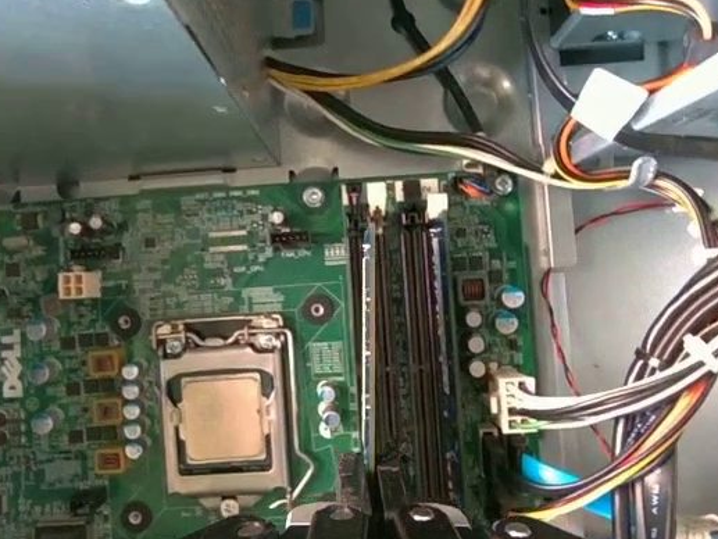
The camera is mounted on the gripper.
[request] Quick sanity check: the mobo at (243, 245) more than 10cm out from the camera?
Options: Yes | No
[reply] Yes
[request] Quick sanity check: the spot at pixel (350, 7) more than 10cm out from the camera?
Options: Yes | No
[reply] Yes
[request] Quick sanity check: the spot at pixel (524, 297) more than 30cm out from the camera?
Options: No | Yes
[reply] No
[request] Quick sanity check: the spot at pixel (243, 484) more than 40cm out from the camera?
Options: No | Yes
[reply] No
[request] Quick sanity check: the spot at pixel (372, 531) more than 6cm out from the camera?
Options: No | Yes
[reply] Yes
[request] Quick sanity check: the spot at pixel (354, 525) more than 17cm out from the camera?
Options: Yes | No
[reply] No
